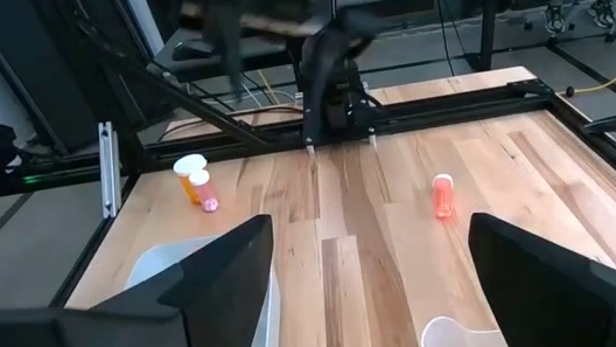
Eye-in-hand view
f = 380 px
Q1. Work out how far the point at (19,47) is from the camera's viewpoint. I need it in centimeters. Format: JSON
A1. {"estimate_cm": 240.3}

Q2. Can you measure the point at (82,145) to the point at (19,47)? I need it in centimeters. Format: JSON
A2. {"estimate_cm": 69.3}

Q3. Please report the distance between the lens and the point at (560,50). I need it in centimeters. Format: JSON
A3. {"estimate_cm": 276.8}

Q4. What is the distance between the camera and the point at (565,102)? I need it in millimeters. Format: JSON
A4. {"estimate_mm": 590}

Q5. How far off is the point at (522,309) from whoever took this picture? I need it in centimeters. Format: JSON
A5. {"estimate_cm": 7.7}

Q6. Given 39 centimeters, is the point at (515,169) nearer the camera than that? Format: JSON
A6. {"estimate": false}

